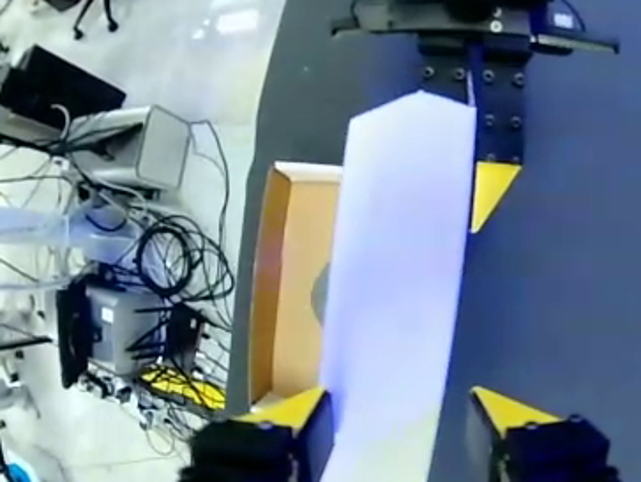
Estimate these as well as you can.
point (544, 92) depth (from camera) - 0.26 m.
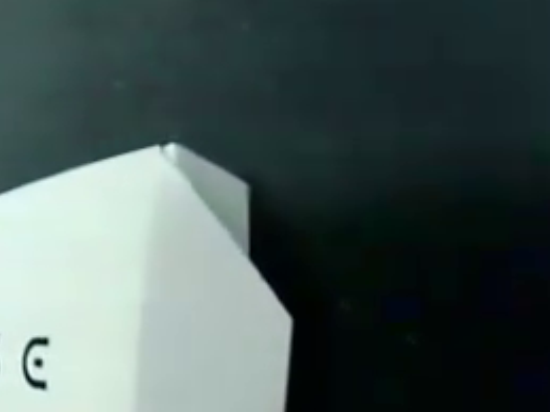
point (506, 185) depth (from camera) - 0.11 m.
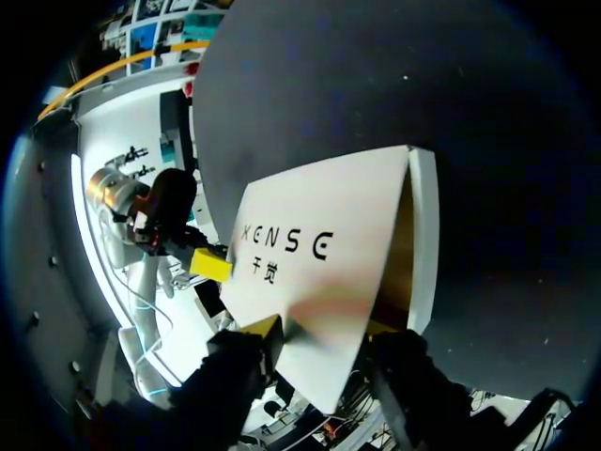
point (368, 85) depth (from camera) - 0.11 m.
